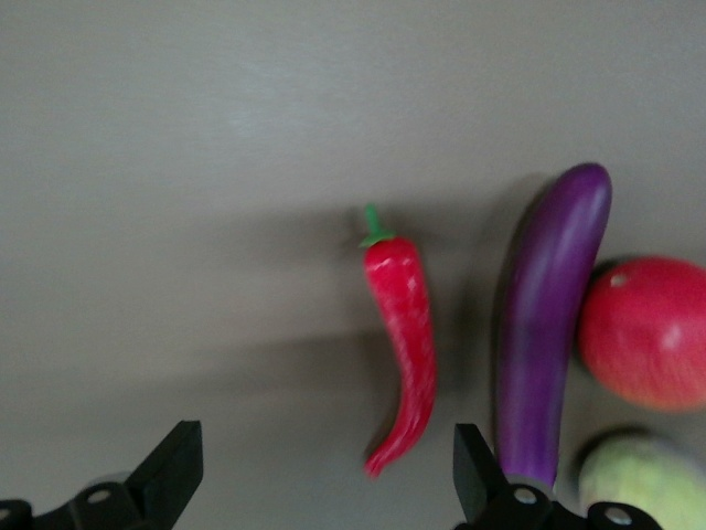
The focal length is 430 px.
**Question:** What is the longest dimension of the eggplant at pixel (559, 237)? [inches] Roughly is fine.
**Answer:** 7

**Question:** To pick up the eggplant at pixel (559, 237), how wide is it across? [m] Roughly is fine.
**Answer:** 0.04

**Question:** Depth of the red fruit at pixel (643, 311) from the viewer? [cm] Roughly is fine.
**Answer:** 22

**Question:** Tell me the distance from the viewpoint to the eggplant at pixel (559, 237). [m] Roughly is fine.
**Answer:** 0.22

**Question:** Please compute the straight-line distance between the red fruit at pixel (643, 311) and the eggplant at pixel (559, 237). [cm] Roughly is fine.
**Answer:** 6

